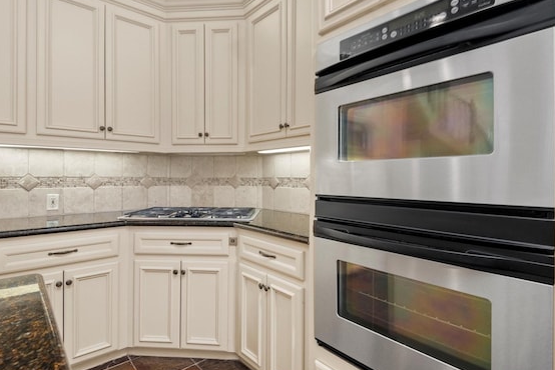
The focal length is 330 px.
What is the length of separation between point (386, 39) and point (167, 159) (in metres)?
2.11

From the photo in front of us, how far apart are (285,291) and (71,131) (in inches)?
62.4

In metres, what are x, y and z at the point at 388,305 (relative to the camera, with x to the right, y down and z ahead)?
(0.33, 0.36, 1.02)

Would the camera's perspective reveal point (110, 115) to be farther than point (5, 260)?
Yes

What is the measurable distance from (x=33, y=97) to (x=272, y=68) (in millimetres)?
1399

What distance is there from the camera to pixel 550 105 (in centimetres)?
69

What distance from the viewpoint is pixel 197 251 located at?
2.01m

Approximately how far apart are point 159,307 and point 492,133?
1946mm

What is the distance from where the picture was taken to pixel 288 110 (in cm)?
197

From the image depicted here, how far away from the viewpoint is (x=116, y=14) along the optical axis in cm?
213

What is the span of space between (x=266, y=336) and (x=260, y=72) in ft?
5.15

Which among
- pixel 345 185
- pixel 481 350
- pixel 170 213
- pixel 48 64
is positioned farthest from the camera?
pixel 170 213

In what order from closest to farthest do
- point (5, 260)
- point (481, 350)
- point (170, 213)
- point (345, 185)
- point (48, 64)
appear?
1. point (481, 350)
2. point (345, 185)
3. point (5, 260)
4. point (48, 64)
5. point (170, 213)

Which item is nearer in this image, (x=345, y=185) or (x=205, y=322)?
(x=345, y=185)

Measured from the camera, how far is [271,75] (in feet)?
6.79

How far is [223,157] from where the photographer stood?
2.69 metres

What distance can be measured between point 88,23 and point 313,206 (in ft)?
6.11

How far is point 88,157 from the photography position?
7.72 feet

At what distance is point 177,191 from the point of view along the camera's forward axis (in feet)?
8.87

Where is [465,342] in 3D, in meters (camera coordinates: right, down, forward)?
(0.46, 0.39, 0.85)

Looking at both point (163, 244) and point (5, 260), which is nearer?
point (5, 260)

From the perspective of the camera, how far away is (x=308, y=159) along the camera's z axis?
7.49 feet

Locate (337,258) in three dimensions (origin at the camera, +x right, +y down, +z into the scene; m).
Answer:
(0.20, 0.25, 1.15)
